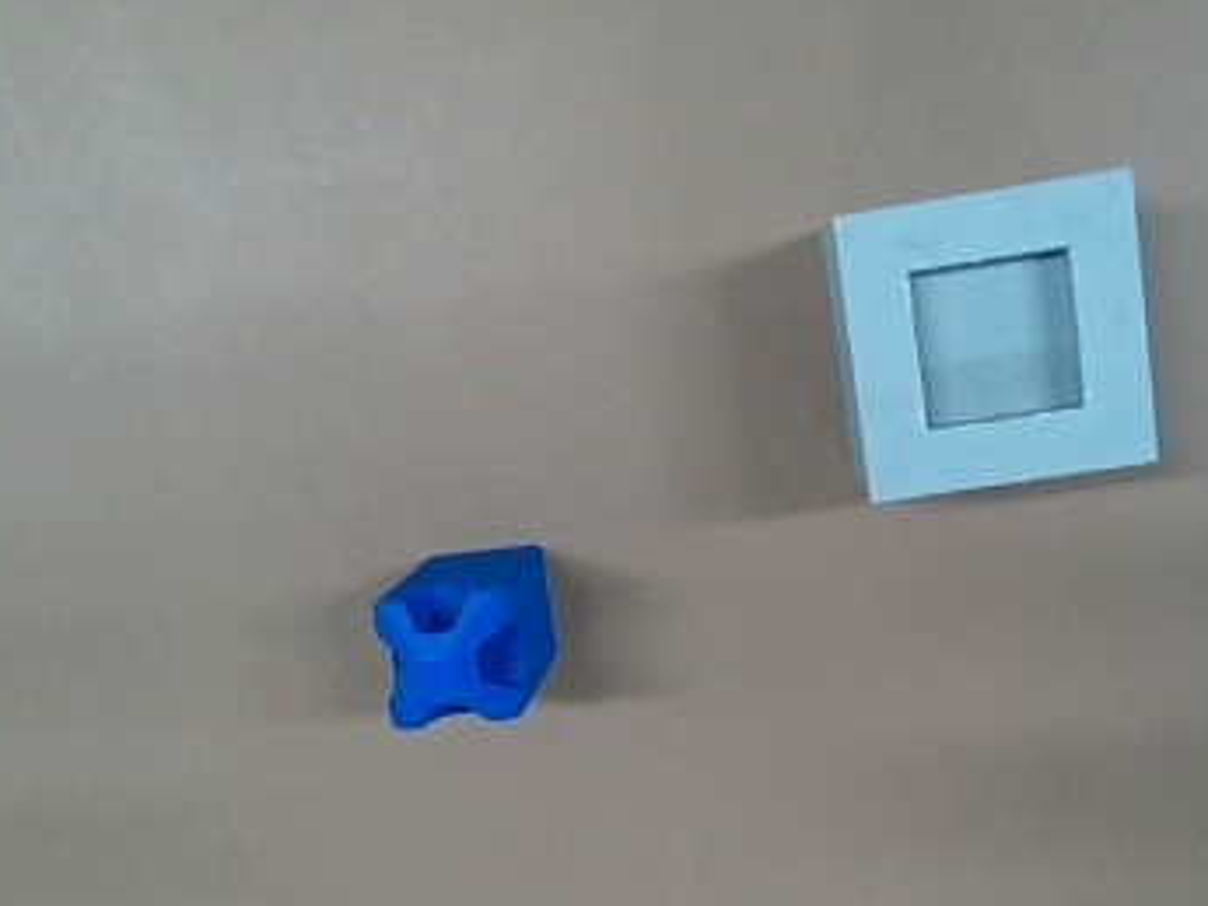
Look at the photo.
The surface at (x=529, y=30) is 0 centimetres above the table.
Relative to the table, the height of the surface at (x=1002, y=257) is 7 centimetres.
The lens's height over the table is 51 centimetres.
